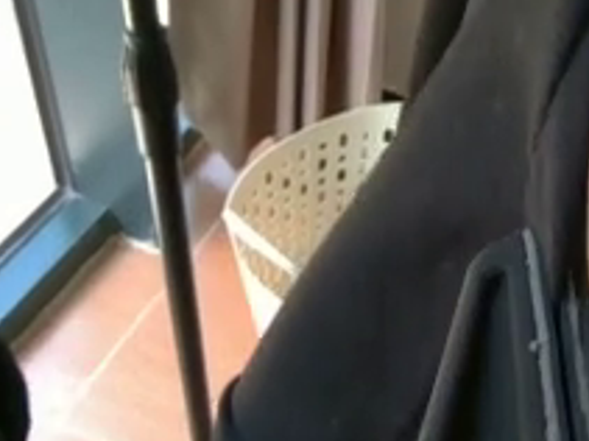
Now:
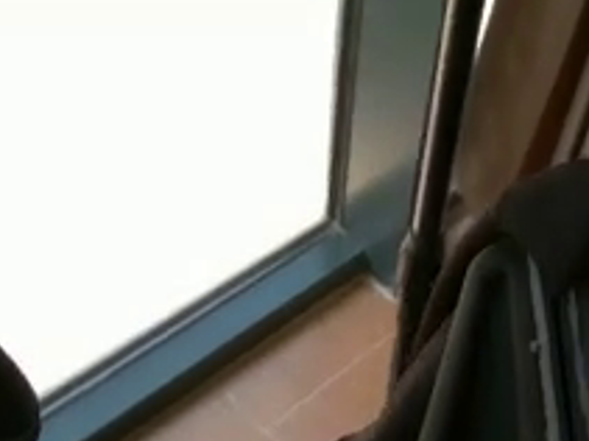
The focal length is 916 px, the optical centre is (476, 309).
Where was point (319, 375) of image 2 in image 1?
[101, 348]
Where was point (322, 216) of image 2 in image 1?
[52, 187]
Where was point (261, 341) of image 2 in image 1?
[23, 334]
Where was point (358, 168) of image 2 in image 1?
[75, 118]
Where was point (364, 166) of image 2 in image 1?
[80, 124]
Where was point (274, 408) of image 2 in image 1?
[62, 396]
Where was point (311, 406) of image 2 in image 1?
[102, 381]
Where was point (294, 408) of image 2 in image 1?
[84, 389]
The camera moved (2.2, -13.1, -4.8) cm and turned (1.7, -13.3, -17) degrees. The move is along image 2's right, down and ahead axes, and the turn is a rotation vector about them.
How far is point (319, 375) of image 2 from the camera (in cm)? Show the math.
Match in image 1: (101, 348)
Lens distortion: small
Without the rotation = (101, 348) rotated by (-1.7, 13.3, 17) degrees = (329, 297)
Parallax in y = 297 - 375 = -78 px
Pixels from centre = 297 - 309 = -12 px
Depth = (focal length * move down - pixels from centre * move ahead) / parallax = (916 * (-13.1) - (-12) * (-4.8)) / (-78) = (-11999.6 - 57.6) / (-78) = -12057.2 / (-78) = 154.6 cm
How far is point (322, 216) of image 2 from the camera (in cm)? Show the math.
Match in image 1: (52, 187)
Lens distortion: small
Without the rotation = (52, 187) rotated by (-1.7, 13.3, 17) degrees = (332, 142)
Parallax in y = 142 - 216 = -74 px
Pixels from centre = 142 - 309 = -167 px
Depth = (focal length * move down - pixels from centre * move ahead) / parallax = (916 * (-13.1) - (-167) * (-4.8)) / (-74) = (-11999.6 - 801.6) / (-74) = -12801.2 / (-74) = 173.0 cm
